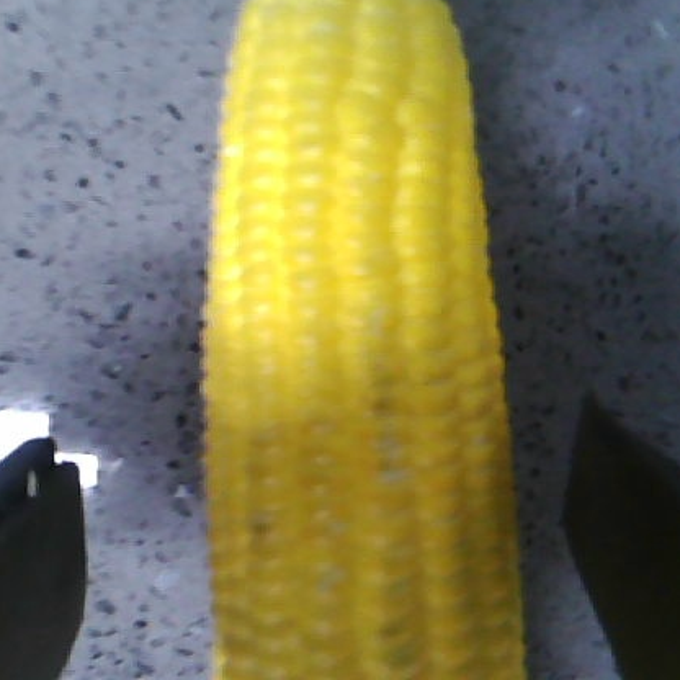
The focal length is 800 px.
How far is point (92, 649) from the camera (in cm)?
15.6
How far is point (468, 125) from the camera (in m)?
0.123
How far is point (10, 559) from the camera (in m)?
0.093
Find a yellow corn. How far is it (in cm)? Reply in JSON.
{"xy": [363, 525], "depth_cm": 10.8}
